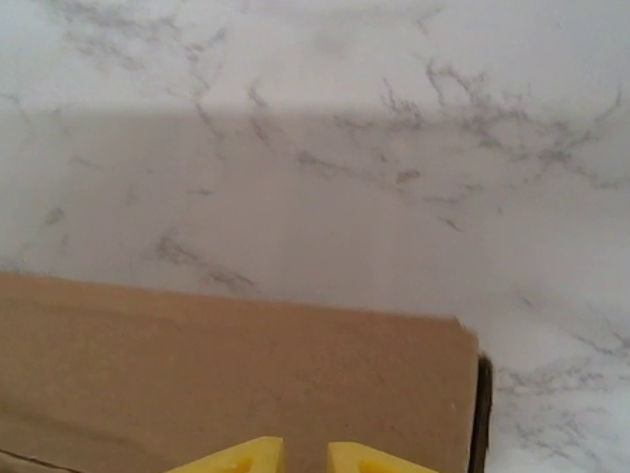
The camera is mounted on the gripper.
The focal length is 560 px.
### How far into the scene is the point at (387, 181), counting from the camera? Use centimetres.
roughly 29.5 centimetres

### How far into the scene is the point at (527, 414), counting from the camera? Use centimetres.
roughly 25.6 centimetres

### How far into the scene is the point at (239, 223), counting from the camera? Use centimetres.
roughly 31.5 centimetres

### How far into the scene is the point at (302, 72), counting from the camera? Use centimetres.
roughly 32.1 centimetres

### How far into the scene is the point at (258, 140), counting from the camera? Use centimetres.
roughly 32.1 centimetres

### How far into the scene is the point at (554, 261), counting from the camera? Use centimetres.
roughly 26.4 centimetres

